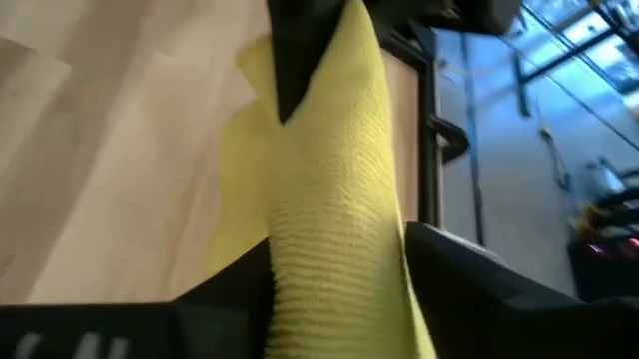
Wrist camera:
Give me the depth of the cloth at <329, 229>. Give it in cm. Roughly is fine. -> About 8 cm.
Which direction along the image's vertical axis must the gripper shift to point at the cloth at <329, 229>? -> Up.
